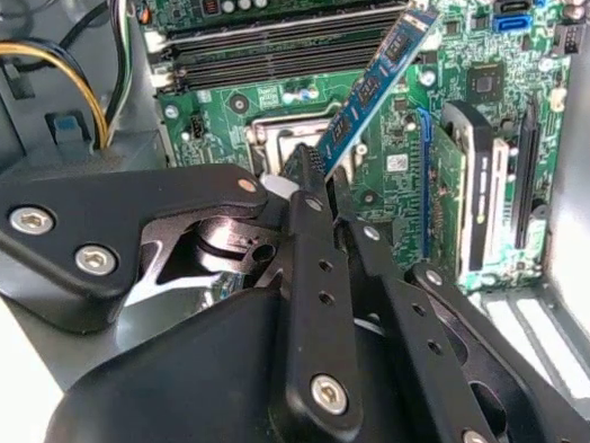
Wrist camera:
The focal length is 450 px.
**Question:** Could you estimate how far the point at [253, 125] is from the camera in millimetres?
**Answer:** 276 millimeters or so.

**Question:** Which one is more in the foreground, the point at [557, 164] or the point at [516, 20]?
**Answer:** The nearer one is the point at [516, 20].

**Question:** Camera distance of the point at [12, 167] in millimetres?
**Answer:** I'd estimate 277 millimeters.

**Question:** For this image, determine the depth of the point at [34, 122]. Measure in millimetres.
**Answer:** Maybe 292 millimeters.

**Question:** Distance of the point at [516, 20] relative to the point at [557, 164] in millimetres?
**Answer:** Roughly 101 millimeters in a straight line.

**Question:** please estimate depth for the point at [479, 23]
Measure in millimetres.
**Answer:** Around 244 millimeters.

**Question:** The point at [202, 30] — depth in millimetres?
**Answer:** About 235 millimeters from the camera.

